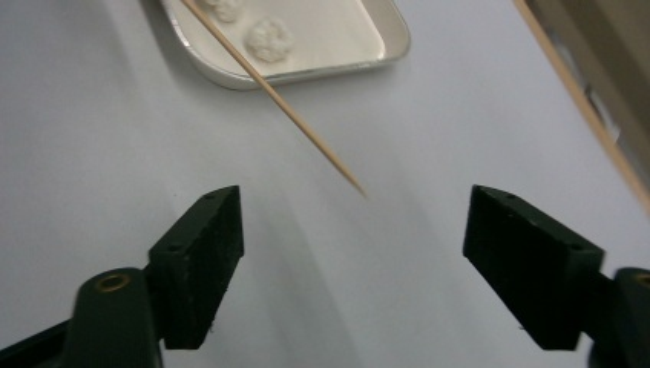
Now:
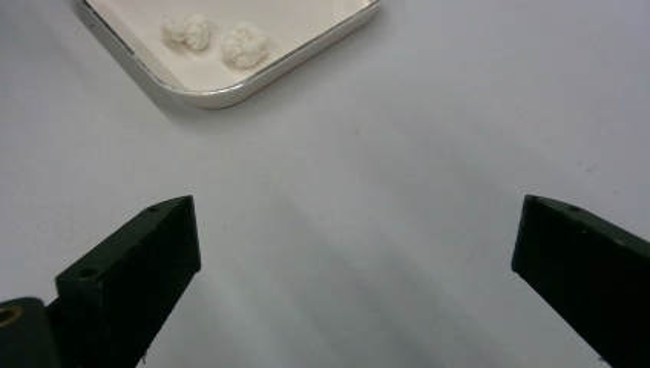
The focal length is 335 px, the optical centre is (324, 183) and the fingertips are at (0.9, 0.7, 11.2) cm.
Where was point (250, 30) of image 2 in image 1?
[282, 29]
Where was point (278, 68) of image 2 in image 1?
[296, 78]
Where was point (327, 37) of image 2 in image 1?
[342, 70]
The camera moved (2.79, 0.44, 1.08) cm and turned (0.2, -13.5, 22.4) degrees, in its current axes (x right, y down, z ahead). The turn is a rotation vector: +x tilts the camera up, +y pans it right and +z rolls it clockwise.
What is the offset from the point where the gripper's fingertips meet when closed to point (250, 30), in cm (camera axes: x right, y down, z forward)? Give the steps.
Match in image 1: (282, 29)
Lens distortion: small
With the camera's turn undone = (282, 29) rotated by (-0.2, 13.5, -22.4) degrees = (305, 46)
Shift in x = 305 - 250 = 55 px
Pixels from centre = 305 - 324 = -19 px
Depth = (focal length * move right - pixels from centre * move ahead) / shift = (335 * 2.79 - (-19) * 1.08) / 55 = (934.65 - (-20.52)) / 55 = 955.17 / 55 = 17.4 cm
Right of the camera = (x - centre x) * depth / focal length = (250 - 324) * 17.4 / 335 = -3.8 cm
Down from the camera = (y - centre y) * depth / focal length = (30 - 183) * 17.4 / 335 = -7.9 cm
Offset = (right, down, depth) - fingertips = (-3.8, -7.9, 17.4) - (0.9, 0.7, 11.2) = (-4.7, -8.6, 6.2) cm
Between the fingers? no
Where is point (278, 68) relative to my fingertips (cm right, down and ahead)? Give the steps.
Match in image 1: (296, 78)
Lens distortion: small
With the camera's turn undone = (296, 78) rotated by (-0.2, 13.5, -22.4) degrees = (336, 83)
Shift in x = 336 - 278 = 58 px
Pixels from centre = 336 - 324 = 12 px
Depth = (focal length * move right - pixels from centre * move ahead) / shift = (335 * 2.79 - 12 * 1.08) / 58 = (934.65 - 12.96) / 58 = 921.69 / 58 = 15.9 cm
Right of the camera = (x - centre x) * depth / focal length = (278 - 324) * 15.9 / 335 = -2.2 cm
Down from the camera = (y - centre y) * depth / focal length = (68 - 183) * 15.9 / 335 = -5.5 cm
Offset = (right, down, depth) - fingertips = (-2.2, -5.5, 15.9) - (0.9, 0.7, 11.2) = (-3.1, -6.2, 4.7) cm
Between the fingers? no
